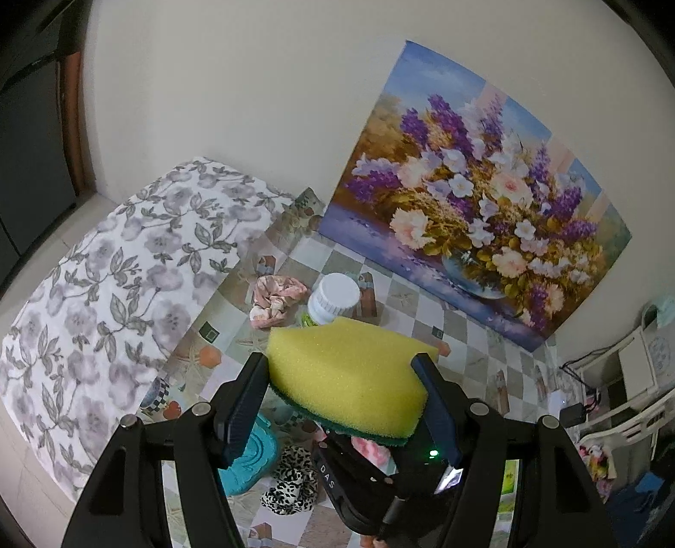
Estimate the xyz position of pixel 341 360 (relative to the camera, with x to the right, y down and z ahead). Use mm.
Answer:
(2, 35, 103)

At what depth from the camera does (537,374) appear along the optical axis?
1.504 ft

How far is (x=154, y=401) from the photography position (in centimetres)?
22.7

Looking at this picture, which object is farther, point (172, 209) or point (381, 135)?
point (172, 209)

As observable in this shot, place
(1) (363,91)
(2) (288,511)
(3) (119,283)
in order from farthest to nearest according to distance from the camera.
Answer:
(1) (363,91) → (3) (119,283) → (2) (288,511)

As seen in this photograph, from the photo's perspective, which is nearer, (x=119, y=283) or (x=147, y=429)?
(x=147, y=429)

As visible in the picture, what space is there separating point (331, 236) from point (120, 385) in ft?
1.409

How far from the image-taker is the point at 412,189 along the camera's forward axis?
408mm

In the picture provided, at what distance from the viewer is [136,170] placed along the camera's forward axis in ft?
2.227

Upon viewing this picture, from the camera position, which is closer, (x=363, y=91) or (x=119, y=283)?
(x=119, y=283)

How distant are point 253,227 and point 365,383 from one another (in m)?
0.418

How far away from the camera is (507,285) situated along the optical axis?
1.443 ft

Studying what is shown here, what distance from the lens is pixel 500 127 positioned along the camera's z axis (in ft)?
1.010

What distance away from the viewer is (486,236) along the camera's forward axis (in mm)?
410

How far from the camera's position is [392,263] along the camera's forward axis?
1.602 feet

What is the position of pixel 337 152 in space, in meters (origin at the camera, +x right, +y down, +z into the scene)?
(-0.001, -0.239, 0.479)

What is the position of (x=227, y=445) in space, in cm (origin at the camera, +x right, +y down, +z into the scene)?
(-3.3, 5.0, 6.1)

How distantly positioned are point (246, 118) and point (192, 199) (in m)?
0.211

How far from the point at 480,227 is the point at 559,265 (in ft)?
0.654

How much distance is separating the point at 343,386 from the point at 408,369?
0.030 meters

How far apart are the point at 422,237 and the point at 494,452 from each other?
1.400 ft

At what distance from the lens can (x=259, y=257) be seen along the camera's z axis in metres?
0.405

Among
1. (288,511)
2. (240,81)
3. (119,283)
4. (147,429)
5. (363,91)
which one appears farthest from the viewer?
(240,81)
